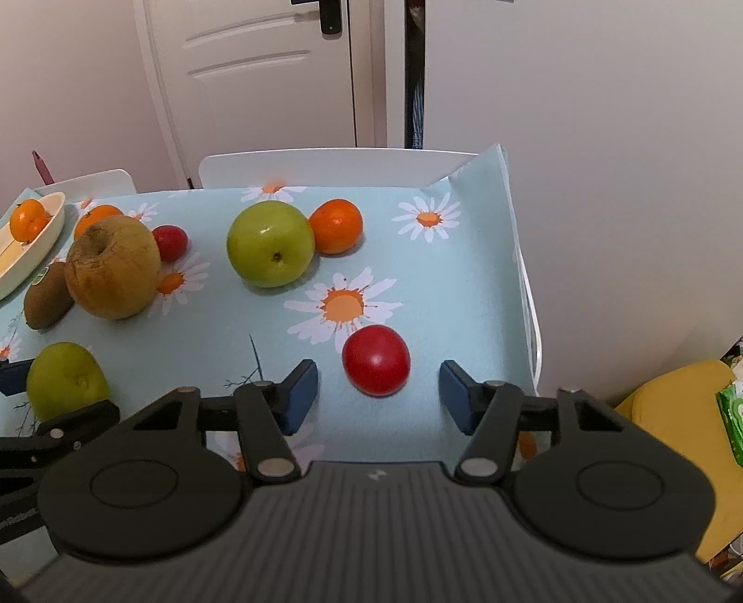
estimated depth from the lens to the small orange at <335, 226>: 22 cm.
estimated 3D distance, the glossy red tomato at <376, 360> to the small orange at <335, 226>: 10 cm.
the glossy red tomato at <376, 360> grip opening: 3 cm.
